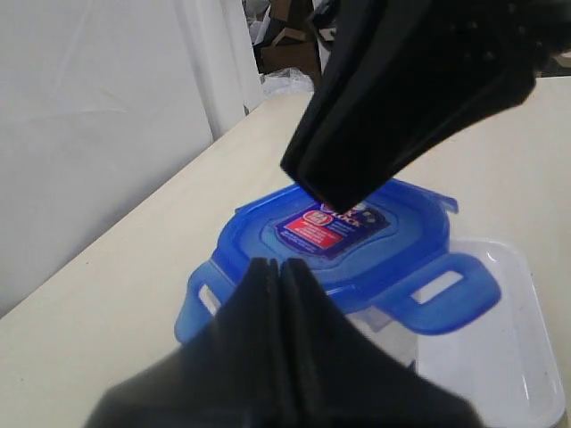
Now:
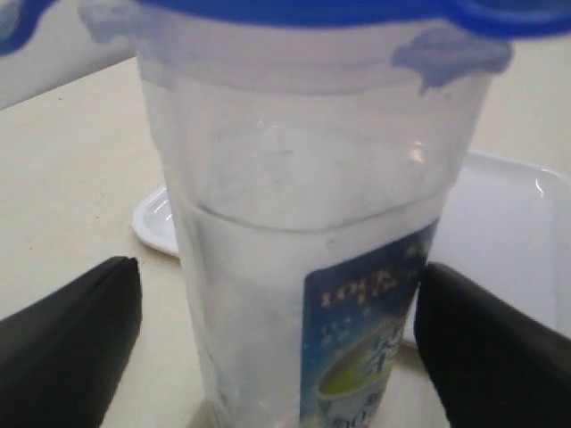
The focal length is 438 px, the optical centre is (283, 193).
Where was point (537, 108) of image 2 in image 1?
[475, 181]
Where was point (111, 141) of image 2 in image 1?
[141, 293]
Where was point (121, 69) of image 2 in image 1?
[128, 219]
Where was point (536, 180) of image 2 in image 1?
[488, 253]
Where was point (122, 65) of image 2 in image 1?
[128, 216]
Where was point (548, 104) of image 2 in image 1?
[483, 176]
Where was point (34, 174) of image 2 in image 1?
[87, 340]
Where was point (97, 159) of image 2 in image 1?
[135, 313]
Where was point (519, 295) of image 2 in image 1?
[492, 358]
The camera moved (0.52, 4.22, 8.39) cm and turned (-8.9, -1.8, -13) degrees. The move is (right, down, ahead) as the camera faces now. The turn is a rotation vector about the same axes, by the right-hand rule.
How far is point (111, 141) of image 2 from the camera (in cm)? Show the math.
Same point in image 1: (141, 293)
Lens distortion: small
With the camera's turn undone = (141, 293) rotated by (8.9, 1.8, 13) degrees = (148, 192)
Disparity in y = 192 − 141 = 51 px
Pixels from centre = 192 − 193 = -1 px
Depth = (focal length × move down − pixels from centre × move ahead) / disparity = (438 × 4.22 − (-1) × 8.39) / 51 = (1848.36 − (-8.39)) / 51 = 1856.75 / 51 = 36.4 cm
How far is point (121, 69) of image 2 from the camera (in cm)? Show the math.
Same point in image 1: (128, 219)
Lens distortion: small
With the camera's turn undone = (128, 219) rotated by (8.9, 1.8, 13) degrees = (148, 117)
Disparity in y = 117 − 69 = 48 px
Pixels from centre = 117 − 193 = -76 px
Depth = (focal length × move down − pixels from centre × move ahead) / disparity = (438 × 4.22 − (-76) × 8.39) / 48 = (1848.36 − (-637.64)) / 48 = 2486 / 48 = 51.8 cm
